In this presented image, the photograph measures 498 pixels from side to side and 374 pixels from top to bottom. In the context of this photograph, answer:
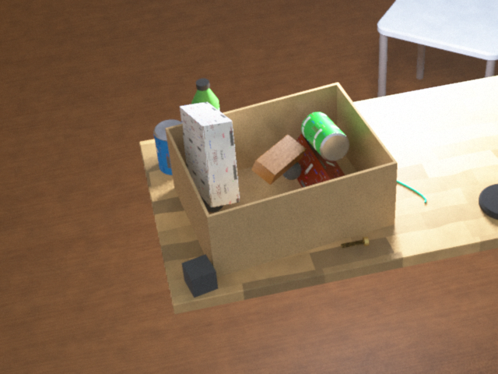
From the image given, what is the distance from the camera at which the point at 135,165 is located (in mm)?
3552

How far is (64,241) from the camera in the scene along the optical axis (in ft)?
10.750

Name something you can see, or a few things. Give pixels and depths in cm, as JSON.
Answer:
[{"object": "cube", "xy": [200, 276], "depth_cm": 190.6}, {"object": "bolt", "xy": [356, 242], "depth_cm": 200.2}]

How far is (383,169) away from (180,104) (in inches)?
77.70

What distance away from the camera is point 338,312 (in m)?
2.966

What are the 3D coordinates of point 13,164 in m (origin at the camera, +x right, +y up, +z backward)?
(-0.872, 0.082, -3.601)

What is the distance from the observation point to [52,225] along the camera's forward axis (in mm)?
3341

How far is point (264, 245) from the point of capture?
1.961m

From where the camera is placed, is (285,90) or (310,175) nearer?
(310,175)

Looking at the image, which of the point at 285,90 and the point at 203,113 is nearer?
the point at 203,113

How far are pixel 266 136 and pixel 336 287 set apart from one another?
0.994 meters

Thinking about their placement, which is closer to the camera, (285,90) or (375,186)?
(375,186)

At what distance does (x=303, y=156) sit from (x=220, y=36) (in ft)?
7.019

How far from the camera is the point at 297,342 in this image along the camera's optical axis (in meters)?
2.890

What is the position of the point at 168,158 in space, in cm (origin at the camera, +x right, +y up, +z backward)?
(-18.1, 6.4, -218.0)

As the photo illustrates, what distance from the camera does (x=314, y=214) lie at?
1.954 m

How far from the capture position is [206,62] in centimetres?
401.8

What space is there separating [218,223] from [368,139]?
1.296 feet
